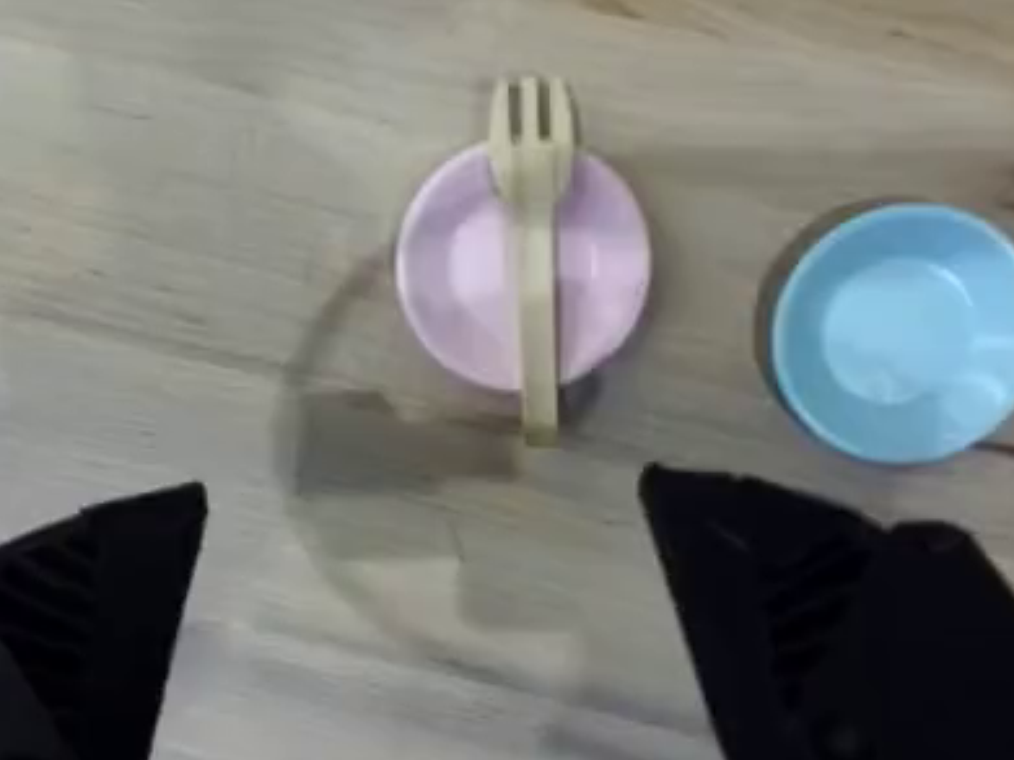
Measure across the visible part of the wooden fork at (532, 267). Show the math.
True span ~ 11.6 cm
Edge pixels: (532, 76), (532, 444)
Apparent span = 444 - 76 = 368 px
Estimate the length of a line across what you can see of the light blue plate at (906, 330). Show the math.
True span ~ 8.1 cm
Edge pixels: (901, 201), (901, 465)
Apparent span = 465 - 201 = 264 px
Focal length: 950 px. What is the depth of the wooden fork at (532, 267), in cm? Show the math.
Depth = focal length * true span / apparent span = 950 * 11.6 / 368 = 29.9 cm
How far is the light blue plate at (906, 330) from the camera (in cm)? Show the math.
Depth = focal length * true span / apparent span = 950 * 8.1 / 264 = 29.1 cm
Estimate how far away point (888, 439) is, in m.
0.294
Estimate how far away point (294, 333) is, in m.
0.319
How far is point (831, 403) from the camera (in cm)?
29.6
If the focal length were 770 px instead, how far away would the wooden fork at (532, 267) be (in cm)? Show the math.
Depth = focal length * true span / apparent span = 770 * 11.6 / 368 = 24.3 cm
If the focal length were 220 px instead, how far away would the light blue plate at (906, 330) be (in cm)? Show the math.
Depth = focal length * true span / apparent span = 220 * 8.1 / 264 = 6.8 cm
